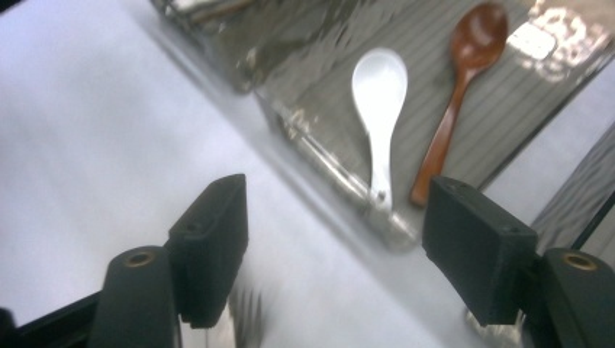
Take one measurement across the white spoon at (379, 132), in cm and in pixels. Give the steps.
Real size ≈ 12.6 cm
Opposite edges: (379, 48), (379, 209)
Size in pixels = 209 − 48 = 161 px
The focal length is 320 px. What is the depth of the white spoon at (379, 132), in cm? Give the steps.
Depth = focal length × real size / size in pixels = 320 × 12.6 / 161 = 25.0 cm
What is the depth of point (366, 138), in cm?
25.1
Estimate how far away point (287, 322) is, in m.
0.21
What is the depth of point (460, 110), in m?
0.25
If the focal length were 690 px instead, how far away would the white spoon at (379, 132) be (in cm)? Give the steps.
Depth = focal length × real size / size in pixels = 690 × 12.6 / 161 = 54.0 cm
